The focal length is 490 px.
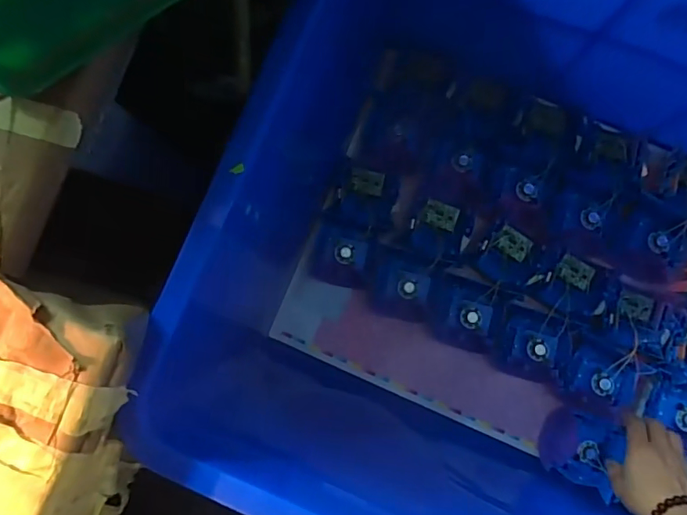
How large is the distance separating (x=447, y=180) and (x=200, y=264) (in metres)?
0.394

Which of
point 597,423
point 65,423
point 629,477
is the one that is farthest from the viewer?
point 597,423

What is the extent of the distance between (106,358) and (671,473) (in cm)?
50.7

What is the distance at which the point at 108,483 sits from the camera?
0.978ft

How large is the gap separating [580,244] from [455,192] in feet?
0.543

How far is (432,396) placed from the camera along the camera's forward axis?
613 millimetres

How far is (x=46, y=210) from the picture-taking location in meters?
0.252

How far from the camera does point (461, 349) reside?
2.028ft

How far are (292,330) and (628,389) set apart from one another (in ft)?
1.359

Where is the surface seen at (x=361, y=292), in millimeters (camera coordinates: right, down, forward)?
(22, 44, 613)

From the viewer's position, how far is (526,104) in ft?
2.032

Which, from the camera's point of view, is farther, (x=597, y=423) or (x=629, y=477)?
(x=597, y=423)

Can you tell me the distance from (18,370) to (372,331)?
0.429m

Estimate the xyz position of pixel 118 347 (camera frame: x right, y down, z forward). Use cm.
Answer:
(-11.3, 4.5, 24.4)

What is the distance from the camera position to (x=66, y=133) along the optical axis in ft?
0.801

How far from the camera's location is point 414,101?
2.004 feet

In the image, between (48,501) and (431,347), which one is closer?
(48,501)

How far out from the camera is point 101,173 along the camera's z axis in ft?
1.024

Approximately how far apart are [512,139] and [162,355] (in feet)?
1.625

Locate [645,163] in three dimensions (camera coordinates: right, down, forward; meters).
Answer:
(0.378, -0.117, 0.607)

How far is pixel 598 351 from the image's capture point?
0.587m

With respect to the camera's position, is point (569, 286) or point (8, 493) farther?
point (569, 286)

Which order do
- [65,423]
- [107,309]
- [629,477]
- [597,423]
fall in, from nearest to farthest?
[65,423], [107,309], [629,477], [597,423]
